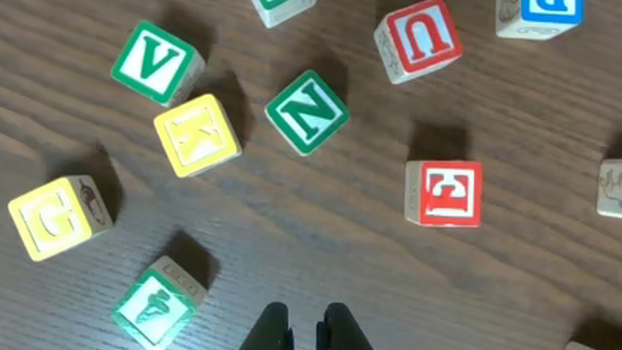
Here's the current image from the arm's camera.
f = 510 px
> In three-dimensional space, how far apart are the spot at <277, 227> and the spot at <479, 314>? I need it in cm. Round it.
11cm
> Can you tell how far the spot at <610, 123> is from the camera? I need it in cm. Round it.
27cm
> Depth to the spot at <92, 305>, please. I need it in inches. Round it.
10in
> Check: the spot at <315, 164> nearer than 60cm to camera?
yes
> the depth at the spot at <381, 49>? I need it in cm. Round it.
26cm
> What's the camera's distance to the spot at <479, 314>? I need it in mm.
272mm
